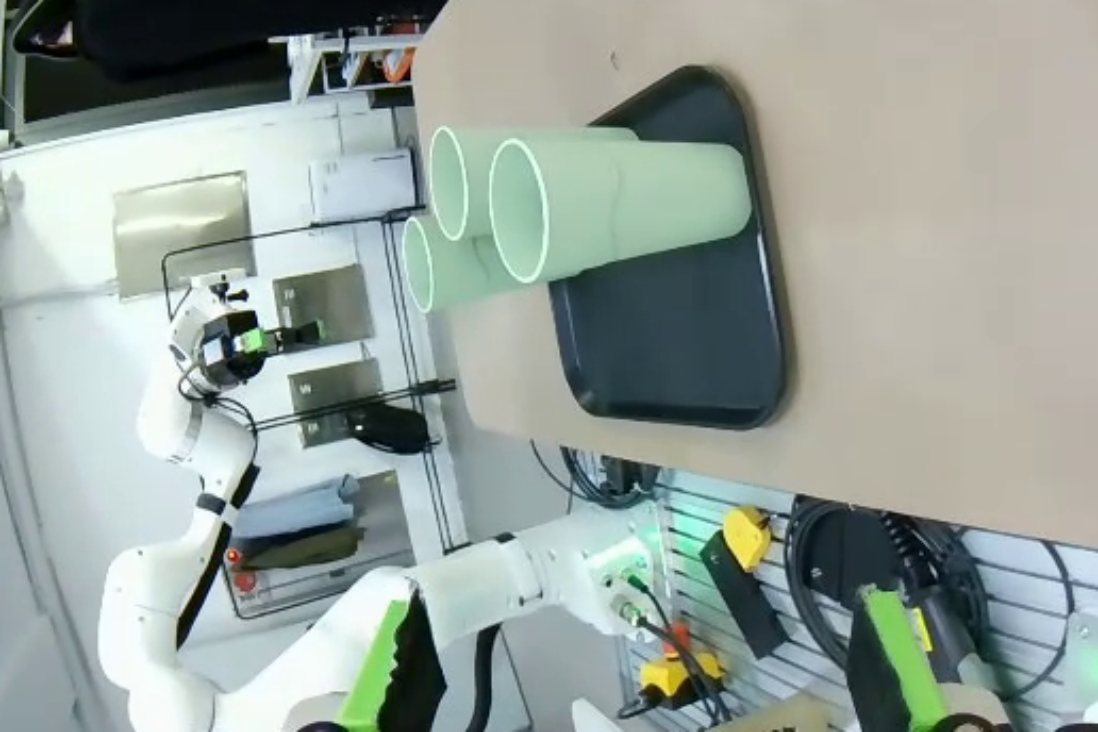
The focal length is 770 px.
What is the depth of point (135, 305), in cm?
344.7
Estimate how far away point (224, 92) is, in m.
3.656
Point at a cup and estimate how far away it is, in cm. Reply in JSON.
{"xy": [577, 207], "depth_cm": 42.7}
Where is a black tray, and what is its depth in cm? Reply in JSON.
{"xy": [669, 337], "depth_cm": 62.5}
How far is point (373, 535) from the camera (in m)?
4.216
